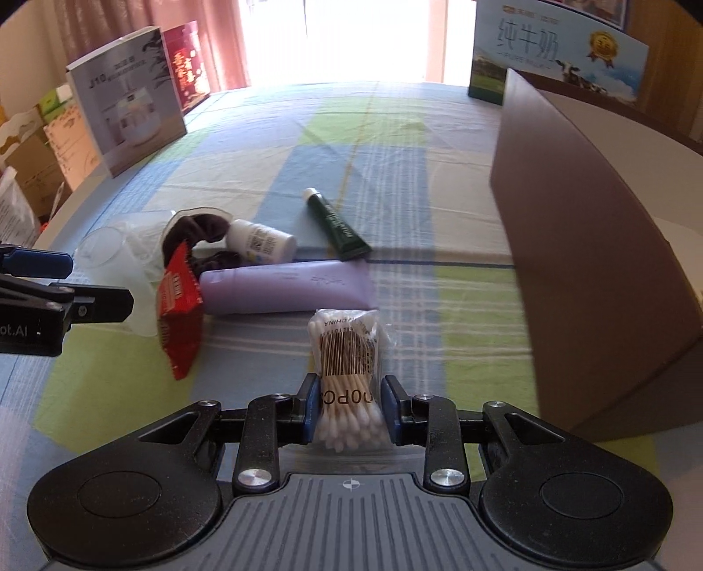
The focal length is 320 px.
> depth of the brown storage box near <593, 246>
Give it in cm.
10.9 cm
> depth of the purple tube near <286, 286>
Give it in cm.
19.2 cm
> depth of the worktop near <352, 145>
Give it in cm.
32.2 cm
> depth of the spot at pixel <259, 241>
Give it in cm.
20.8 cm
